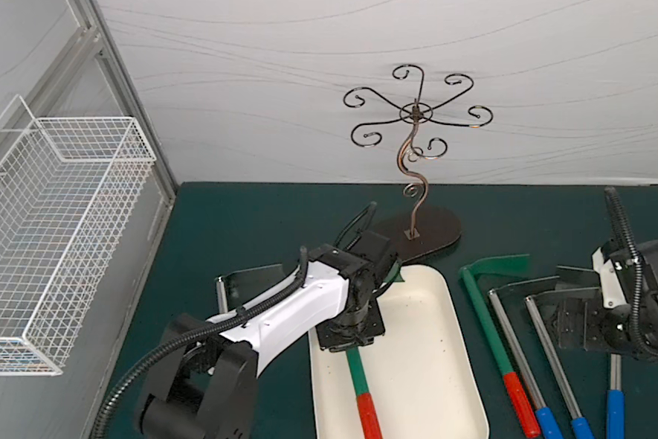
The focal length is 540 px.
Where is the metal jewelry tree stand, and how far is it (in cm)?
(414, 111), 90.9 cm
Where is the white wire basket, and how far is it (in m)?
(53, 200), 0.777 m
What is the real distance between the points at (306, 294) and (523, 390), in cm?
48.1
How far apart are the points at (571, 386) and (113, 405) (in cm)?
72.0
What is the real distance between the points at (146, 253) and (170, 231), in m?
0.072
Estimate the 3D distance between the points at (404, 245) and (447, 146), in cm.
34.2
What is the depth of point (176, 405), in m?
0.500
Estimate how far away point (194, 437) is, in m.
0.485
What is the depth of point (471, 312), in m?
1.035
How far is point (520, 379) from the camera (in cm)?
93.2
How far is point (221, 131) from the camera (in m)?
1.140
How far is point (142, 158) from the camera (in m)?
0.794
